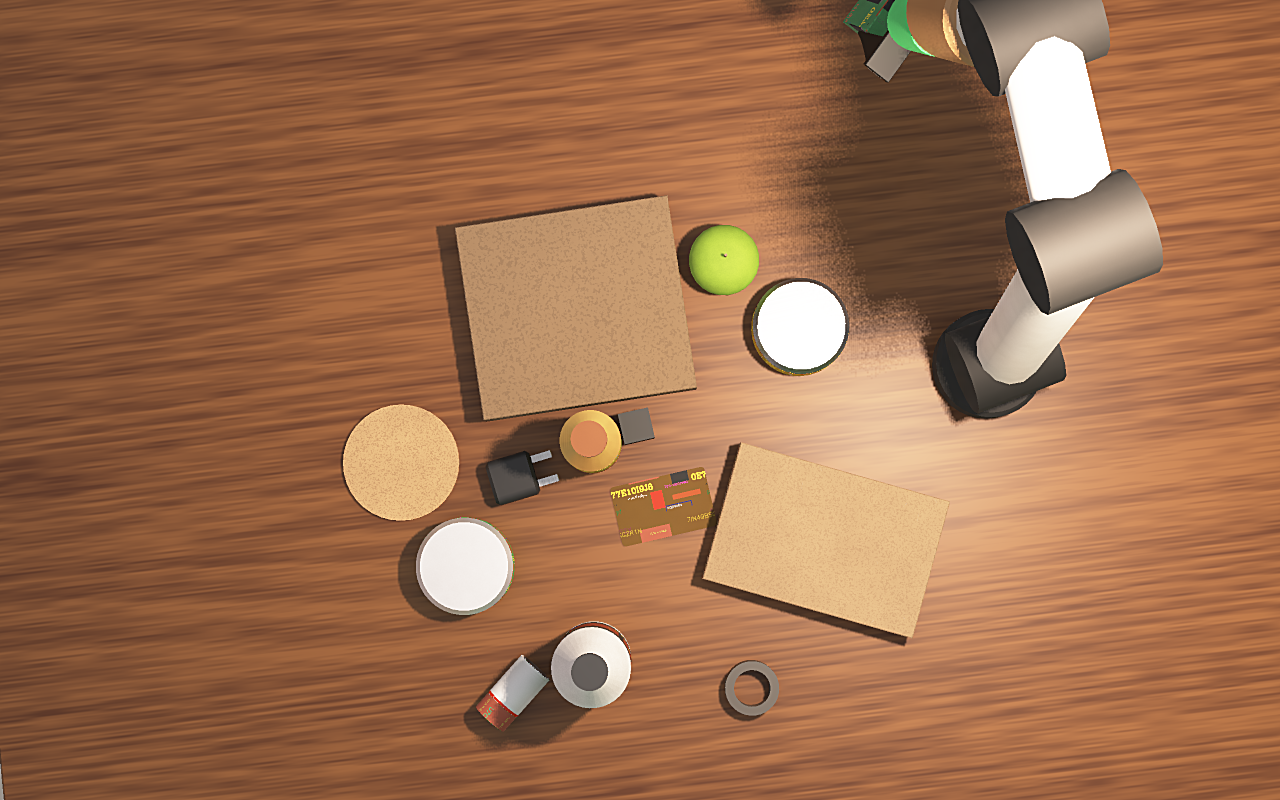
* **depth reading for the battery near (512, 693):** 1.88 m
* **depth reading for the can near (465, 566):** 1.88 m
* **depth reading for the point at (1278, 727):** 1.91 m
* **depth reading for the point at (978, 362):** 1.79 m
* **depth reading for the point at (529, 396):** 1.89 m
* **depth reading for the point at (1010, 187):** 1.94 m
